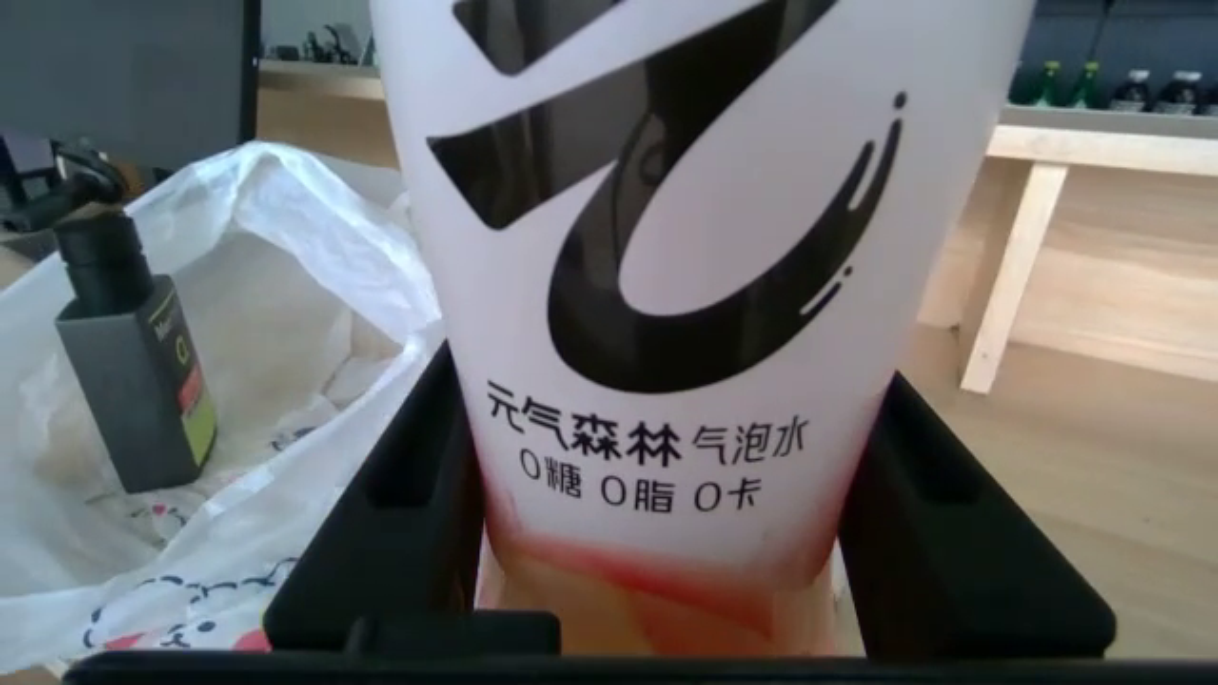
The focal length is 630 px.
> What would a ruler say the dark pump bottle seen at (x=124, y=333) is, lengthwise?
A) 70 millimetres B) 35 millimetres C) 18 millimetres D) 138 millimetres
D) 138 millimetres
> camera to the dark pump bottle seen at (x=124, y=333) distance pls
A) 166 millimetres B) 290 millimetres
B) 290 millimetres
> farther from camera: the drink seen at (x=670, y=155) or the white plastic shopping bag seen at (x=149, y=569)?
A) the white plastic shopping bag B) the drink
A) the white plastic shopping bag
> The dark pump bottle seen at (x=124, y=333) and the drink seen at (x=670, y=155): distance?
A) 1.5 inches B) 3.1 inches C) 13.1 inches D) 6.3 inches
C) 13.1 inches
